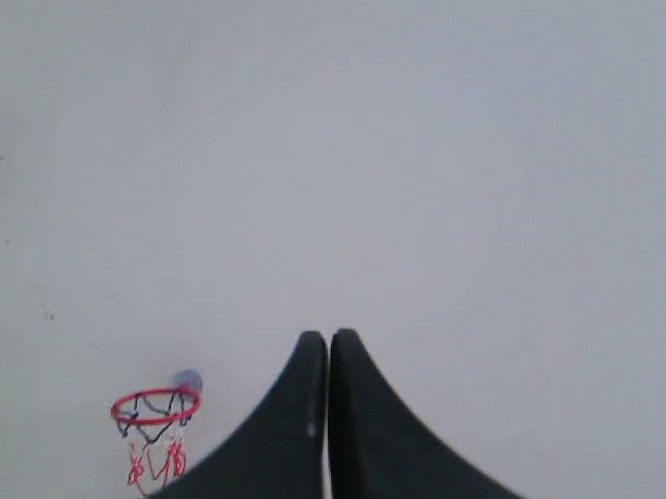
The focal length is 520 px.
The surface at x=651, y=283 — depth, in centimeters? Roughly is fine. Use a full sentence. Along the camera's viewing axis, the surface at x=651, y=283 is 49 centimeters out.
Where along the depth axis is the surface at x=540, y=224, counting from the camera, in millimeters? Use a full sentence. Measured from the camera, the surface at x=540, y=224 is 477 millimeters away.
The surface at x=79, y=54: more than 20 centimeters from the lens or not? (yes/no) Yes
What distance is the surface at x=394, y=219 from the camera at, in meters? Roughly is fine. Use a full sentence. The camera sees the surface at x=394, y=219 at a depth of 0.47 meters.
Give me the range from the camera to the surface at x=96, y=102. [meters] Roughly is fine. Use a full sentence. Looking through the camera, the surface at x=96, y=102 is about 0.46 meters away.
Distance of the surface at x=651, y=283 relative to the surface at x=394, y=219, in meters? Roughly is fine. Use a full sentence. In the real scene, the surface at x=394, y=219 and the surface at x=651, y=283 are separated by 0.25 meters, point to point.
